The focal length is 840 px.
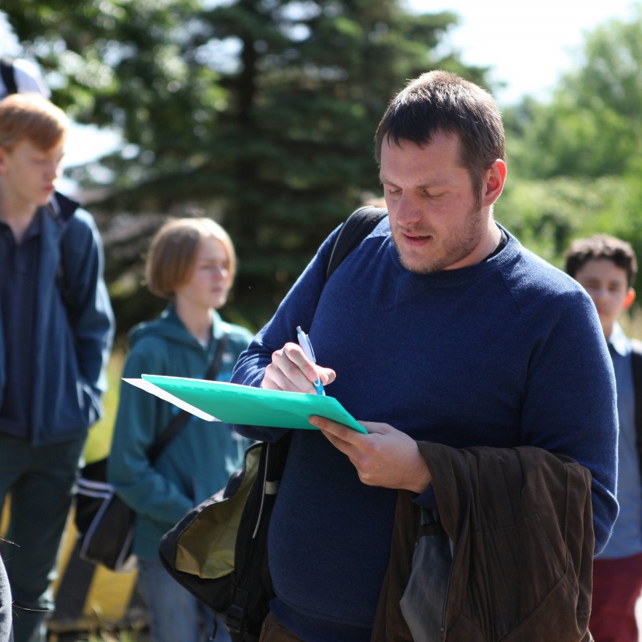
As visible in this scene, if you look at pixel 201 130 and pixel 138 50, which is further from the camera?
pixel 201 130

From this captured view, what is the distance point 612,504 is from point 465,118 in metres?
1.02

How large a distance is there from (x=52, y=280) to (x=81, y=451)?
804 millimetres

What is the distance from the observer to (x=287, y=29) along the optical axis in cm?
2145

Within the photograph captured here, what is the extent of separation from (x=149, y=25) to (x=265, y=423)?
14.3 meters

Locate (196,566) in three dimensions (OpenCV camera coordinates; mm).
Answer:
(-366, 725, 2479)

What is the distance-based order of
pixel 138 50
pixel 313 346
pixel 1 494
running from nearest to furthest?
pixel 313 346 → pixel 1 494 → pixel 138 50

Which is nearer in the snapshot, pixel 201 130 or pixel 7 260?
pixel 7 260

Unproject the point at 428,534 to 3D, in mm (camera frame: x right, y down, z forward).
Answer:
(254, 506, 1989)

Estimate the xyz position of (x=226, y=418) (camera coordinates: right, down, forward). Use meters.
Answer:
(-0.24, 0.24, 2.09)

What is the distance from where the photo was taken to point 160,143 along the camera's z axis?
2053 cm

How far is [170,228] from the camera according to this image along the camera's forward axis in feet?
13.4

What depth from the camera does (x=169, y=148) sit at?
20875 mm

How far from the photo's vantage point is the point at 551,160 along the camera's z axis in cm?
5119

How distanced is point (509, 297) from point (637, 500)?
2.09 metres

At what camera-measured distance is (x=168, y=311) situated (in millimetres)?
3990

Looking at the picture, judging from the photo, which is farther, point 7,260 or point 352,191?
point 352,191

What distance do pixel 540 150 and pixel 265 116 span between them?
36.4 metres

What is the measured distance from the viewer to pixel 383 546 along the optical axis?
214cm

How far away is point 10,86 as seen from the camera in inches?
165

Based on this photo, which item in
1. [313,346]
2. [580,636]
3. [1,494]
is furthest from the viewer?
[1,494]

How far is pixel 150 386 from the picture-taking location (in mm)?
1963

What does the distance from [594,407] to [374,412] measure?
1.77 ft
